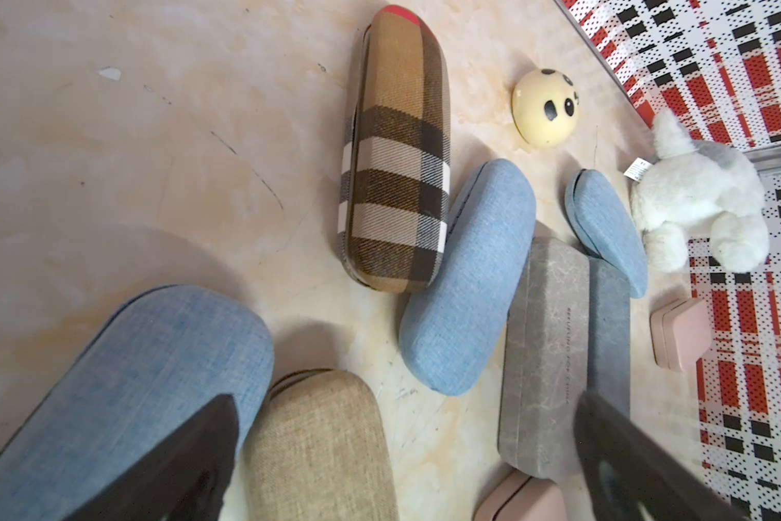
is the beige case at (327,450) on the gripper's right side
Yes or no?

No

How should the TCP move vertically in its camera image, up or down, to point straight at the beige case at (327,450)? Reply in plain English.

Down, toward the beige case at (327,450).

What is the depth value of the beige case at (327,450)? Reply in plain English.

5.6 inches.

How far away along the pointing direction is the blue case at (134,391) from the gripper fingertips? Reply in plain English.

About 0.5 inches along the axis.

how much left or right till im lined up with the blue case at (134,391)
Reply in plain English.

Just about 3.3 inches to the left.

